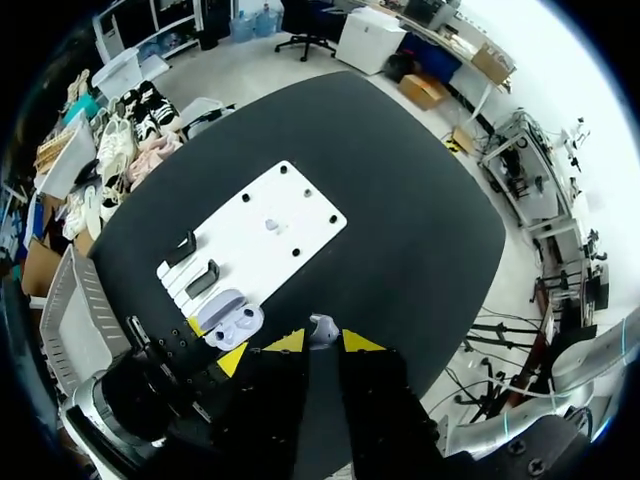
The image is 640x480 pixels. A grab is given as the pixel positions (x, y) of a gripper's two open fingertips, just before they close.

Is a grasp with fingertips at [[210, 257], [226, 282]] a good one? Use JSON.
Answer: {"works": true}

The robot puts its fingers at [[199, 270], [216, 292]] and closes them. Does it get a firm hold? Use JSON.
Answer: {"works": true}

